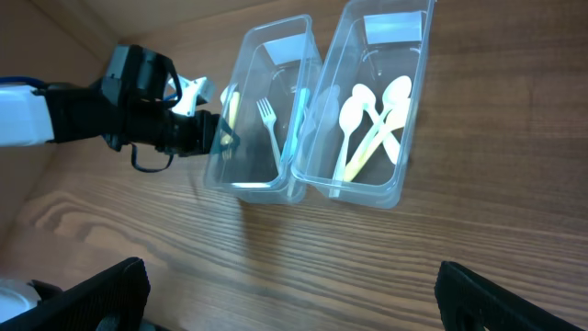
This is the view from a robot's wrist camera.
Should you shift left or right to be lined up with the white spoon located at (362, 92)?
Right
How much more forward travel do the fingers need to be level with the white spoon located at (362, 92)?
Approx. 16.6 inches
